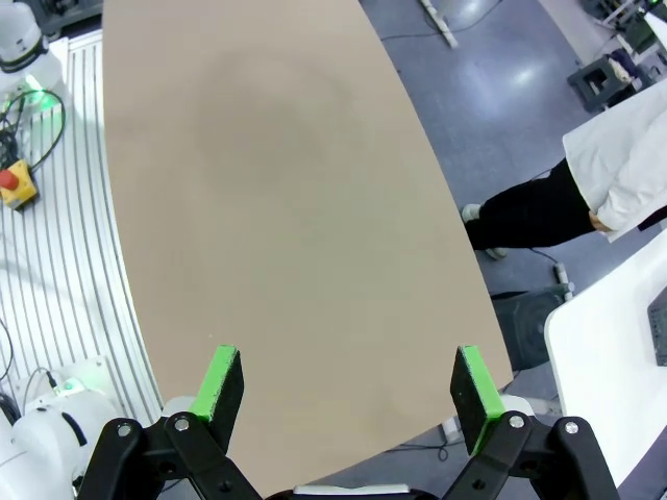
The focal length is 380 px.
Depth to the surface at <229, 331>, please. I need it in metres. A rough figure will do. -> 0.55 metres.
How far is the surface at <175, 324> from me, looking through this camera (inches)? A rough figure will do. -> 21 inches.
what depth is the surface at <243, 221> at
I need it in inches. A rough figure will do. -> 23 inches.
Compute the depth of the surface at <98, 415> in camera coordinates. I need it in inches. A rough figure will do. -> 21 inches.
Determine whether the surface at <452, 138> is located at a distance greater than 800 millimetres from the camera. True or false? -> True.
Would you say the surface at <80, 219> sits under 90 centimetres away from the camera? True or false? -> True.
